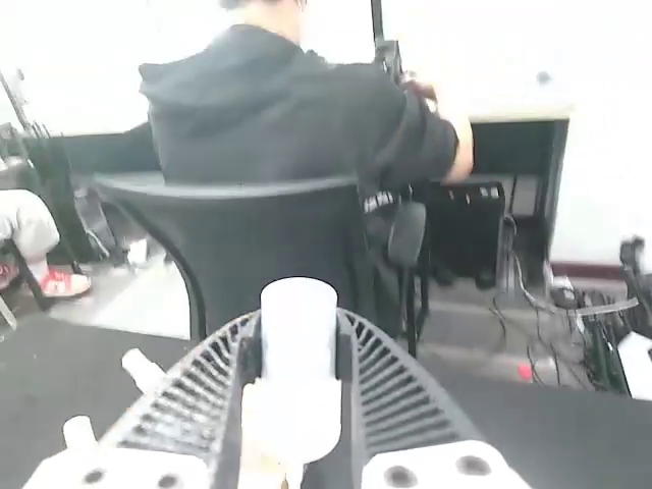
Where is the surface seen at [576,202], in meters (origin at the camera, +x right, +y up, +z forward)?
(0.836, 0.121, 1.511)

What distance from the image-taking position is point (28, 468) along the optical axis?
0.47 m

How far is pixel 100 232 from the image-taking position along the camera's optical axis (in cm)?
237.3

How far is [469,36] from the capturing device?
1.39m

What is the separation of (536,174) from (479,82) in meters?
0.35

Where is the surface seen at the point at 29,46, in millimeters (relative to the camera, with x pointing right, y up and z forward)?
(-1374, 912, 2180)

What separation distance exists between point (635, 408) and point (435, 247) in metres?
1.23

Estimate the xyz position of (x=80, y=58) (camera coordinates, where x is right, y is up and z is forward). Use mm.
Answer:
(-1099, 833, 2135)

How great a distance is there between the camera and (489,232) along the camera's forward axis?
154.6 centimetres

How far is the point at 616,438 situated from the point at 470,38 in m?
1.26

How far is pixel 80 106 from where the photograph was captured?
7.431 feet

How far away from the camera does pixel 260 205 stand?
65.8 centimetres

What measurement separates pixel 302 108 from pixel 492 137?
999mm

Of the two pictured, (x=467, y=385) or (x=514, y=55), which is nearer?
(x=467, y=385)

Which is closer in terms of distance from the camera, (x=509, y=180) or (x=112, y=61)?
(x=509, y=180)

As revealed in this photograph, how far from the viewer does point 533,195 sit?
153.6cm

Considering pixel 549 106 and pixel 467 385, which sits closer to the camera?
pixel 467 385

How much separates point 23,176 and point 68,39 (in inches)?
25.86

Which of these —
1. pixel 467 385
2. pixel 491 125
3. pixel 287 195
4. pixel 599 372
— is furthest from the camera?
pixel 491 125

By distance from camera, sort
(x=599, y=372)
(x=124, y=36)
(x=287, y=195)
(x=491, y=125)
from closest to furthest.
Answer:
(x=287, y=195)
(x=599, y=372)
(x=491, y=125)
(x=124, y=36)

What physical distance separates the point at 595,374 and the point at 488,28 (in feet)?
3.28

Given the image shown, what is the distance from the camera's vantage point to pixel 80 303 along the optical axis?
6.709 ft

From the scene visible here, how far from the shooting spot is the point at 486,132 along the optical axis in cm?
146.4
